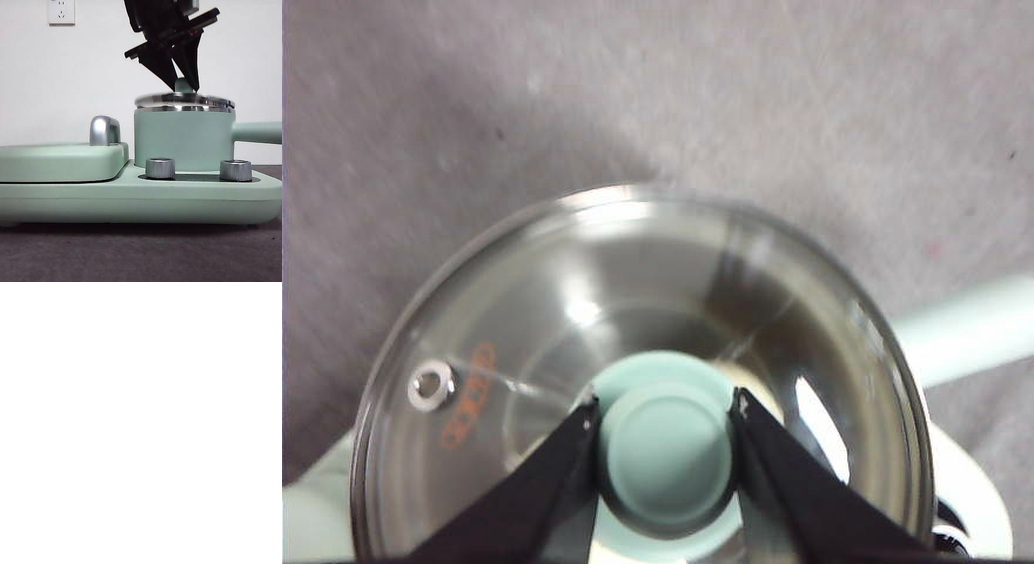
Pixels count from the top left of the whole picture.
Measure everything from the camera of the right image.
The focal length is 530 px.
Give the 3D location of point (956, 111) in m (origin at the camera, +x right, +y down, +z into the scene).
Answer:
(0.188, -0.111, 0.349)

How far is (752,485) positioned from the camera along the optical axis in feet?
0.326

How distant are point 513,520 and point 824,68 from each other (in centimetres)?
34.5

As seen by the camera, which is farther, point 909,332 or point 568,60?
point 568,60

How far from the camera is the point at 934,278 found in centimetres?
32.4

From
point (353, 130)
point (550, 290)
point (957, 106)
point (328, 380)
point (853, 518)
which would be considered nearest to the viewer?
point (853, 518)

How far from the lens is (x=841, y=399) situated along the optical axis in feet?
0.531

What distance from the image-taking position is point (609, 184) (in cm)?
31.9

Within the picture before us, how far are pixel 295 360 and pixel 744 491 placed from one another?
0.276 metres

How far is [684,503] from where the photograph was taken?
10.1 cm

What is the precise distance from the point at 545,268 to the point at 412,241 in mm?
180

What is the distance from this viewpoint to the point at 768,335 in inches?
6.86

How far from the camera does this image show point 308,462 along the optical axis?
0.274m

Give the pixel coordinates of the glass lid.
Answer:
(519, 341)

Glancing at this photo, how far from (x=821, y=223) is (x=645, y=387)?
9.60 inches

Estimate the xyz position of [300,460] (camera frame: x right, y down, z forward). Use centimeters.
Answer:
(-18.7, 9.1, 27.4)

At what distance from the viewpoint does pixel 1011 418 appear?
31.0 cm

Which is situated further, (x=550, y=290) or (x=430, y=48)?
(x=430, y=48)
